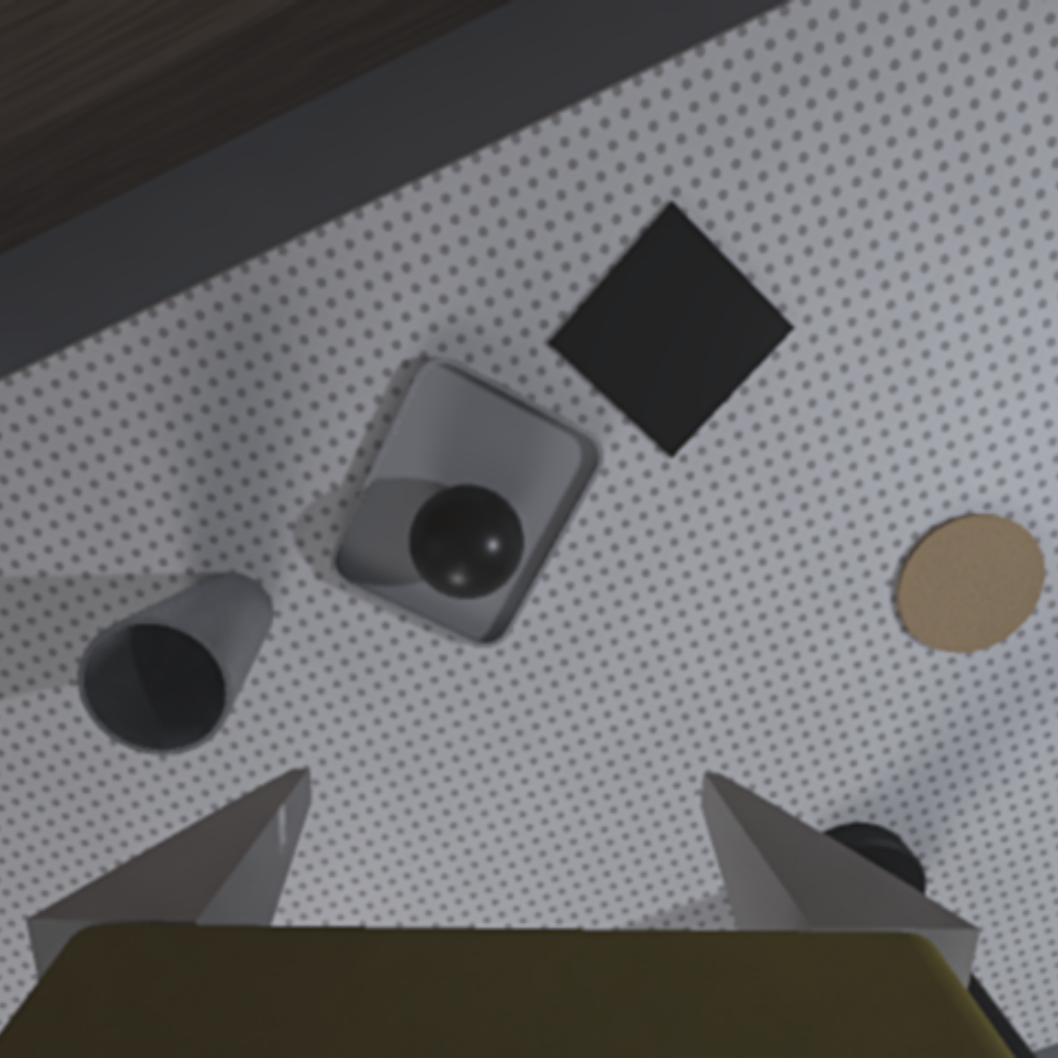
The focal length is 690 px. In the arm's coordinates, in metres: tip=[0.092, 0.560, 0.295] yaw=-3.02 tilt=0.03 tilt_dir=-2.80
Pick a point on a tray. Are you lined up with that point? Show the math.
Tray: at (466, 446)
Where the gripper would land: (498, 523)
Gap right in the image ≈ -0.019 m
Gap up in the image ≈ 0.033 m
Image right, in the arm's axes = (cos(yaw), sin(yaw)) = (cos(-3.02), sin(-3.02)) = (-0.993, -0.121)
Image up, in the arm's axes = (-sin(yaw), cos(yaw)) = (0.121, -0.993)
Move = gap right × image right + gap up × image up = -0.019 × (-0.993, -0.121) + 0.033 × (0.121, -0.993) = (0.023, -0.030) m
Goal = tip + move = (0.092, 0.560) + (0.023, -0.030) = (0.115, 0.530) m
Length of the move = √(0.023² + (-0.030)²) = 0.038 m
Lined up (within 0.02 m)? 0.038 ≥ 0.02, so no
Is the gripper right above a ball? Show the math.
Ball: at (466, 541)
Where the gripper would land: (498, 523)
Gap right in the image ≈ -0.017 m
Gap up in the image ≈ -0.007 m
Image right, in the arm's axes = (cos(yaw), sin(yaw)) = (cos(-3.02), sin(-3.02)) = (-0.993, -0.121)
Image up, in the arm's axes = (-sin(yaw), cos(yaw)) = (0.121, -0.993)
Move = gap right × image right + gap up × image up = -0.017 × (-0.993, -0.121) + (-0.007) × (0.121, -0.993) = (0.016, 0.009) m
Goal = tip + move = (0.092, 0.560) + (0.016, 0.009) = (0.108, 0.569) m
Length of the move = √(0.016² + 0.009²) = 0.018 m
Lined up (within 0.02 m)? 0.018 < 0.02, so yes
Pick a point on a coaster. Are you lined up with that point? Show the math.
Coaster: at (970, 583)
Where the gripper would land: (498, 523)
Gap right in the image ≈ 0.301 m
Gap up in the image ≈ -0.051 m
Image right, in the arm's axes = (cos(yaw), sin(yaw)) = (cos(-3.02), sin(-3.02)) = (-0.993, -0.121)
Image up, in the arm's axes = (-sin(yaw), cos(yaw)) = (0.121, -0.993)
Move = gap right × image right + gap up × image up = 0.301 × (-0.993, -0.121) + (-0.051) × (0.121, -0.993) = (-0.305, 0.014) m
Goal = tip + move = (0.092, 0.560) + (-0.305, 0.014) = (-0.213, 0.574) m
Length of the move = √((-0.305)² + 0.014²) = 0.305 m
Lined up (within 0.02 m)? 0.305 ≥ 0.02, so no
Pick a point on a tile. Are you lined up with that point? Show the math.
Tile: at (671, 331)
Where the gripper would land: (498, 523)
Gap right in the image ≈ 0.099 m
Gap up in the image ≈ 0.100 m
Image right, in the arm's axes = (cos(yaw), sin(yaw)) = (cos(-3.02), sin(-3.02)) = (-0.993, -0.121)
Image up, in the arm's axes = (-sin(yaw), cos(yaw)) = (0.121, -0.993)
Move = gap right × image right + gap up × image up = 0.099 × (-0.993, -0.121) + 0.100 × (0.121, -0.993) = (-0.086, -0.111) m
Goal = tip + move = (0.092, 0.560) + (-0.086, -0.111) = (0.006, 0.449) m
Length of the move = √((-0.086)² + (-0.111)²) = 0.140 m
Lined up (within 0.02 m)? 0.140 ≥ 0.02, so no
